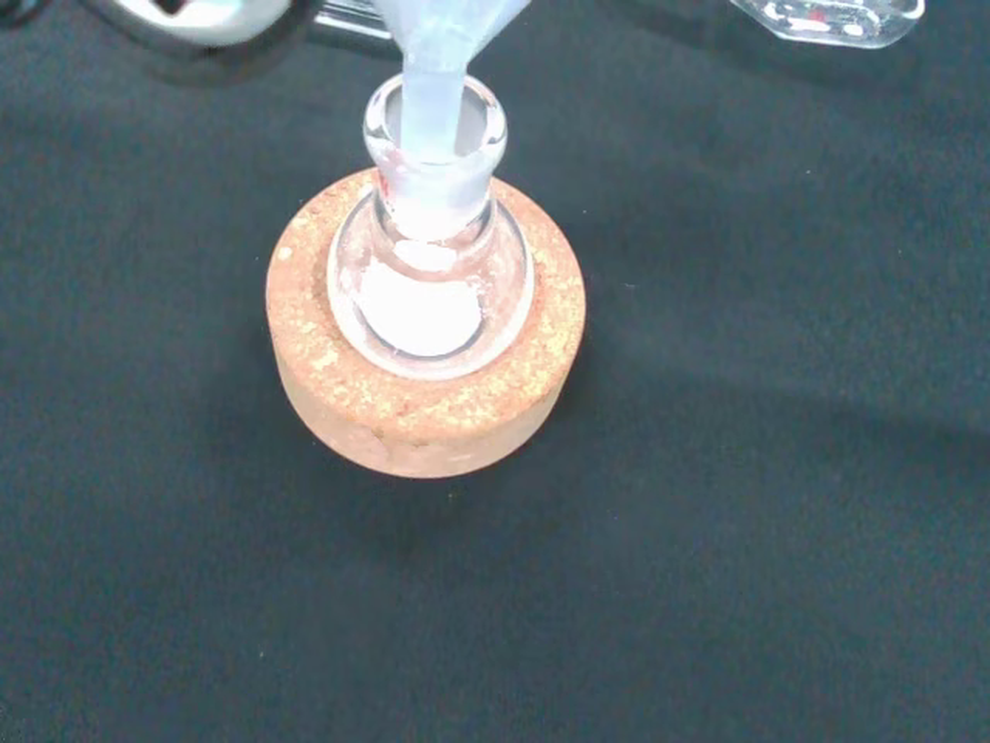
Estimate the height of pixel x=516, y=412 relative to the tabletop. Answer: It's 0.027 m up.
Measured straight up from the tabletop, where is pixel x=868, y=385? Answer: Its height is 0.000 m.
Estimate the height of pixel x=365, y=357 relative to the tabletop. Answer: Its height is 0.029 m.
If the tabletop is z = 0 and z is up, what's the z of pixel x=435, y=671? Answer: It's 0.000 m up.
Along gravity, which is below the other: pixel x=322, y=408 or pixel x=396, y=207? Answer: It's pixel x=322, y=408.
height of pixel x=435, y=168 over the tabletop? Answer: It's 0.084 m up.
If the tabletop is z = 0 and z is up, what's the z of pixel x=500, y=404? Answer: Its height is 0.027 m.
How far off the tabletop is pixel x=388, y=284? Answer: Its height is 0.043 m.
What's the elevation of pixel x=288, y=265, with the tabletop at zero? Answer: It's 0.029 m up.
